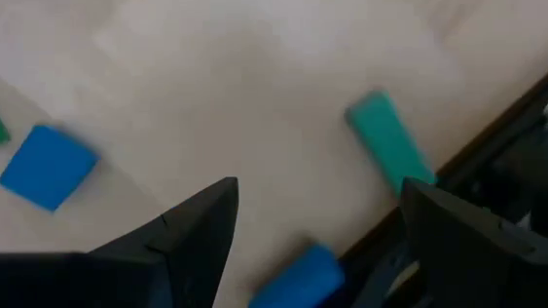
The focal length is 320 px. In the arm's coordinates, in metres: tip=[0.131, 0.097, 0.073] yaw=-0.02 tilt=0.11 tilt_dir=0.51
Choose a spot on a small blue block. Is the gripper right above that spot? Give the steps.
Small blue block: at (53, 162)
Going straight down, the gripper lands at: (294, 124)
Gap right in the image ≈ -0.122 m
Gap up in the image ≈ -0.009 m
Image right, in the arm's axes = (cos(yaw), sin(yaw)) = (cos(-0.02), sin(-0.02)) = (1.000, -0.020)
Image up, in the arm's axes = (-sin(yaw), cos(yaw)) = (0.020, 1.000)
Move = gap right × image right + gap up × image up = -0.122 × (1.000, -0.020) + (-0.009) × (0.020, 1.000) = (-0.122, -0.007) m
Target = tip + move = (0.131, 0.097) + (-0.122, -0.007) = (0.009, 0.090) m
Distance to move = √((-0.122)² + (-0.007)²) = 0.122 m
Lined up (within 0.02 m)? 0.122 ≥ 0.02, so no
